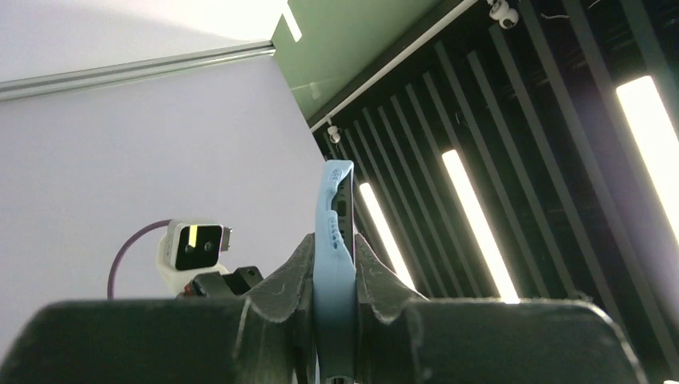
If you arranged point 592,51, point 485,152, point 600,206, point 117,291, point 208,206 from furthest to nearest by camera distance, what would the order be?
point 485,152
point 600,206
point 592,51
point 208,206
point 117,291

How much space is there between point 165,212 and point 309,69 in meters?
1.27

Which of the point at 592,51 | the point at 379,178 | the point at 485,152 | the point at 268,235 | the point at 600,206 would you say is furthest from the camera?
the point at 379,178

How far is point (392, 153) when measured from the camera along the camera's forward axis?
246.9cm

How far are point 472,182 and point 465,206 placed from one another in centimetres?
17.4

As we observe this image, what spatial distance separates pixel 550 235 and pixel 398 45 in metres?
1.26

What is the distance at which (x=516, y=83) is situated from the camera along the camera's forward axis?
1.58 meters

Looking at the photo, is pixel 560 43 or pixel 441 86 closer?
pixel 560 43

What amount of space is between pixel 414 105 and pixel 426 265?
1.20 m

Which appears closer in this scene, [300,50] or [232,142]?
[232,142]

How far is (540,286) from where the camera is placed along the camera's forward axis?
1839mm

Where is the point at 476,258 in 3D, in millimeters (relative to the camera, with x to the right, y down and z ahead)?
(876, 403, 2217)

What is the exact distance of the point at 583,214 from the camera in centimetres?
157.7

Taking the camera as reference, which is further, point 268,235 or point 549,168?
point 549,168

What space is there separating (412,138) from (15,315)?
2.00 m

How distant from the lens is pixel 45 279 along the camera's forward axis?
2.166 feet

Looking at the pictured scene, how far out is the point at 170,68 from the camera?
2.716 feet

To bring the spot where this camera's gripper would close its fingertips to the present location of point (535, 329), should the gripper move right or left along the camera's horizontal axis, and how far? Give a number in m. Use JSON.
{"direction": "right", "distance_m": 0.021}

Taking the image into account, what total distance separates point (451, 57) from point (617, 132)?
0.84 metres

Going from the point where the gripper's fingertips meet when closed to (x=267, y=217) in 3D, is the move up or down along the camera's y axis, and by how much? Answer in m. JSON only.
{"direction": "down", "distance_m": 0.037}

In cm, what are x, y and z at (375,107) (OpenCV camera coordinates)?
(24.0, -62.3, 243.5)

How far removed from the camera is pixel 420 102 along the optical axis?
6.828ft

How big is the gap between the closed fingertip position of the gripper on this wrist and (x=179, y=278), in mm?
215

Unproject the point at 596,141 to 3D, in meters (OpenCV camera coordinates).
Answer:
(1.075, -0.230, 1.436)

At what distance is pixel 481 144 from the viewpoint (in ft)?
6.03

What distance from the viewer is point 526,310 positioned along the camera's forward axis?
33mm

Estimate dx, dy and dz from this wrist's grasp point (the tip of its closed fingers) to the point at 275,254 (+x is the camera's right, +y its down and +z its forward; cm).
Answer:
(-16.6, 13.0, 72.7)
